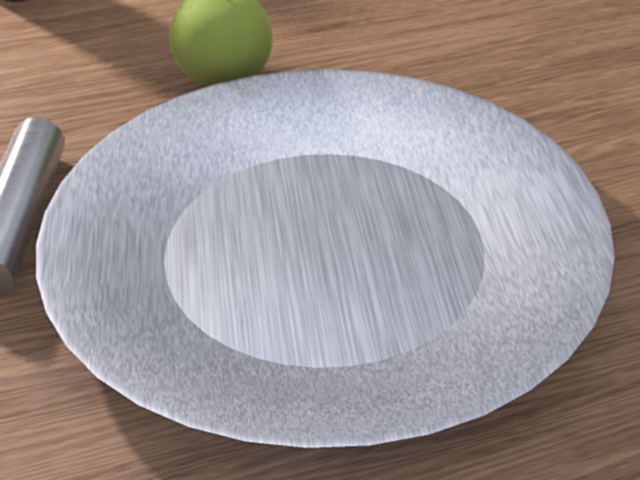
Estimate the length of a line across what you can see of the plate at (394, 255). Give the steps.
Real span ≈ 25.9 cm
Edge pixels: (37, 269), (612, 247)
Span in the image = √((612 − 37)² + (269 − 247)²) = 575 px
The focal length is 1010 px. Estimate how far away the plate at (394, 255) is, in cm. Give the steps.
Depth = focal length × real span / span in the image = 1010 × 25.9 / 575 = 45.5 cm
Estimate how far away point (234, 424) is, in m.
0.39
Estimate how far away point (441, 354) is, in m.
0.43
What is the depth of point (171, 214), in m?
0.51
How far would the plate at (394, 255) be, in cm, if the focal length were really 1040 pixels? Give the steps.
Depth = focal length × real span / span in the image = 1040 × 25.9 / 575 = 46.8 cm
